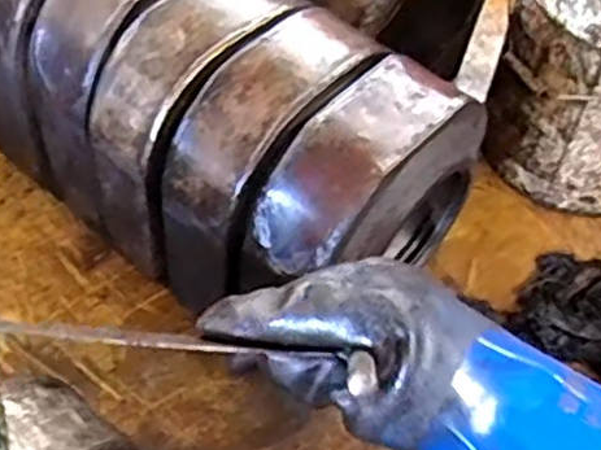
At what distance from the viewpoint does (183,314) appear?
97.3 cm

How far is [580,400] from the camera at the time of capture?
1.209 feet

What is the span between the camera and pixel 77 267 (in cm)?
100.2

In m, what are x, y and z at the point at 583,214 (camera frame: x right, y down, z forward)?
(0.378, -0.011, 1.124)

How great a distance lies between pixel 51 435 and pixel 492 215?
71.2 cm

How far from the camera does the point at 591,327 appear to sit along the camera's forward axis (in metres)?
0.961

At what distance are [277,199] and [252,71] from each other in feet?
0.407

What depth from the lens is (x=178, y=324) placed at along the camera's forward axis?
96.8cm

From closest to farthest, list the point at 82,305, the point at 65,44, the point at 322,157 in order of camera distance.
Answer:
the point at 322,157 < the point at 65,44 < the point at 82,305

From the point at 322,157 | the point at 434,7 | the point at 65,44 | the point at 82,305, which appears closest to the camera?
the point at 322,157

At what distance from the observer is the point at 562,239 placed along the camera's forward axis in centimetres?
110.3

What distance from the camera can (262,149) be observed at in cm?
77.3

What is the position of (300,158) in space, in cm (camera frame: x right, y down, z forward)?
(-0.1, -5.7, 74.9)

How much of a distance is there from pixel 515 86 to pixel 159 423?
594 millimetres

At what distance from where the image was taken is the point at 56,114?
35.97 inches

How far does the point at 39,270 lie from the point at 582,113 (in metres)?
0.670

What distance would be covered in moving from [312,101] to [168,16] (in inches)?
6.88

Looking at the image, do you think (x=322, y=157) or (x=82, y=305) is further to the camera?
(x=82, y=305)

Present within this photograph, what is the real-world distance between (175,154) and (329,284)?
45.7 centimetres

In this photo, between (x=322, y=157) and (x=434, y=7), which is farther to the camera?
(x=434, y=7)

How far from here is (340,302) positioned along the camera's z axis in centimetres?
37.3

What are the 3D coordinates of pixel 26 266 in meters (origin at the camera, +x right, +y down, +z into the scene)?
(-0.330, 0.052, 1.000)

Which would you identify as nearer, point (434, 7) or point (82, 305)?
point (82, 305)
